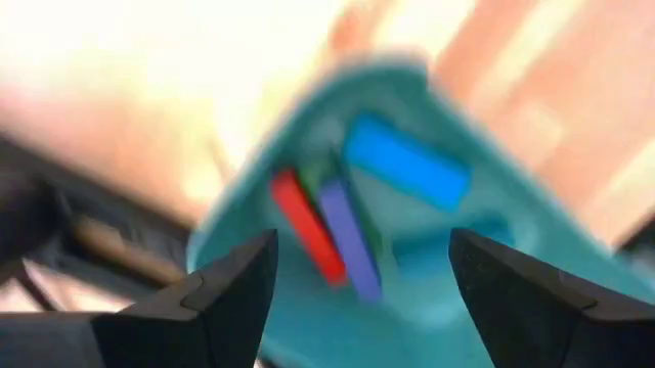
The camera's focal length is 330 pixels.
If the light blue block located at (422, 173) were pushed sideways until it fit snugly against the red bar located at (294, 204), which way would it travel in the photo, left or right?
left
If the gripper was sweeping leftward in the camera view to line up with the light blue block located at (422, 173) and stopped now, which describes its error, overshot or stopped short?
overshot
